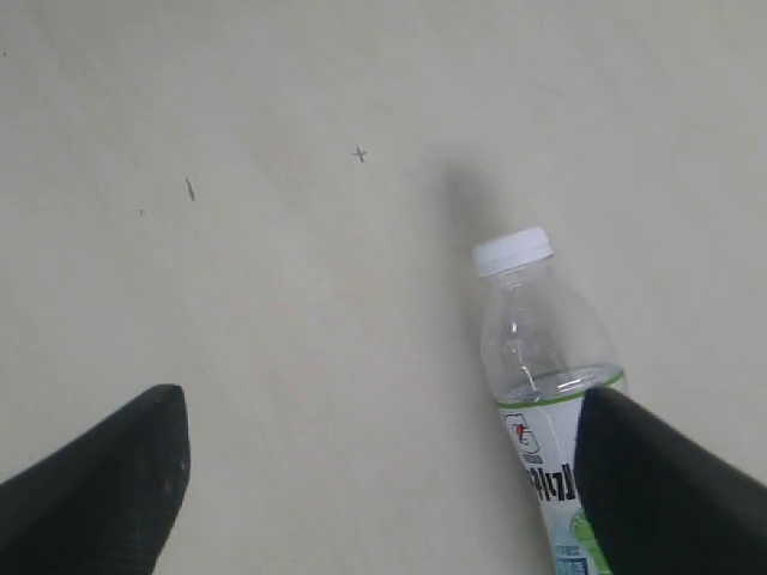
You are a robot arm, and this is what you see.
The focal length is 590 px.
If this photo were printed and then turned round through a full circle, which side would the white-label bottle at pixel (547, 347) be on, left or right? right
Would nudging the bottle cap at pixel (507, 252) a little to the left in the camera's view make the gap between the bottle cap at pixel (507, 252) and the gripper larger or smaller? smaller
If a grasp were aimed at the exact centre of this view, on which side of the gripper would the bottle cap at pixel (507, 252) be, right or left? right
